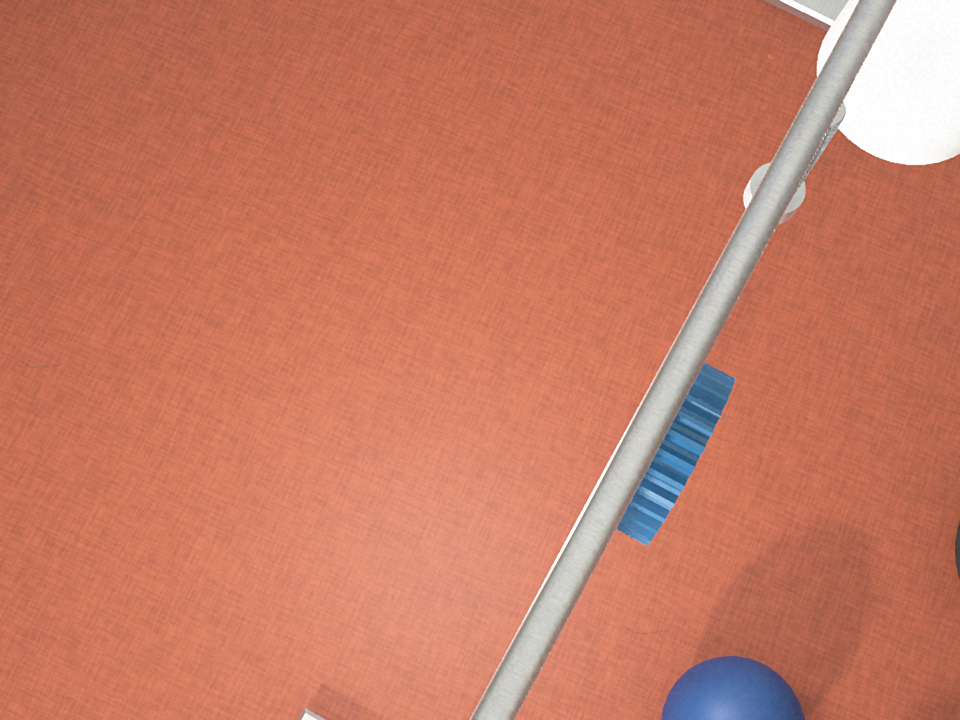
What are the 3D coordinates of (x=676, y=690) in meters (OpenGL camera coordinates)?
(0.100, -0.169, -0.648)

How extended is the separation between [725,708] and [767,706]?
2.1 cm

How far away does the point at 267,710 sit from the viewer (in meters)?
0.687

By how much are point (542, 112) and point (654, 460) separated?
19.84 inches

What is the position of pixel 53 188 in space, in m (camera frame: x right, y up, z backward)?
(-0.257, 0.103, -0.764)

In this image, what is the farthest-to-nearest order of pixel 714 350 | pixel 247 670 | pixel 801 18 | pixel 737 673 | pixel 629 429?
pixel 801 18 → pixel 714 350 → pixel 247 670 → pixel 737 673 → pixel 629 429

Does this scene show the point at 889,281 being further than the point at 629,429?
Yes

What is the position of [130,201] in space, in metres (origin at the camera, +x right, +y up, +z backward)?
(-0.210, 0.095, -0.762)

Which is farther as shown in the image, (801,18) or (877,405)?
(801,18)

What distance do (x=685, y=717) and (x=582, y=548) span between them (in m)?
0.379

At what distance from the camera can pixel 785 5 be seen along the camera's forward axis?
794 mm

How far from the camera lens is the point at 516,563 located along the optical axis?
0.709 metres

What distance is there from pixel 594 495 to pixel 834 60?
12.7 centimetres

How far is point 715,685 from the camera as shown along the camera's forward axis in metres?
0.631

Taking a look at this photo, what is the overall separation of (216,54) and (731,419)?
0.386 m

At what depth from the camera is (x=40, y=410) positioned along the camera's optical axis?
28.68 inches

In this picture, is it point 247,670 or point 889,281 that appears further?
point 889,281

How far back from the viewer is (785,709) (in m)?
0.627

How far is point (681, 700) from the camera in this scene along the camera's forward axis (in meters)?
0.638

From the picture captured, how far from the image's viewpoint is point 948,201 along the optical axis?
0.769m

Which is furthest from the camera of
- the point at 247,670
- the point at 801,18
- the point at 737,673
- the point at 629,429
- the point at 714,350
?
the point at 801,18

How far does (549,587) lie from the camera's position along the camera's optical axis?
0.284 meters
